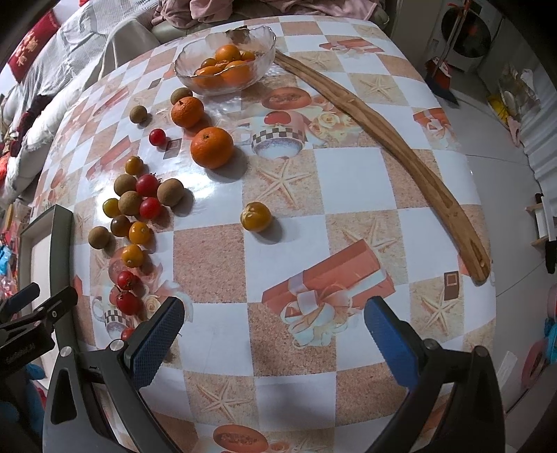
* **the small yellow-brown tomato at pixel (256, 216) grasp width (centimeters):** 2.2
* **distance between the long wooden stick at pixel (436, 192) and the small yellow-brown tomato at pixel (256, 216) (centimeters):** 16.0
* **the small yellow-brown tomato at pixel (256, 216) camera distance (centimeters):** 15.3
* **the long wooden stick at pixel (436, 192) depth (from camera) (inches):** 5.8
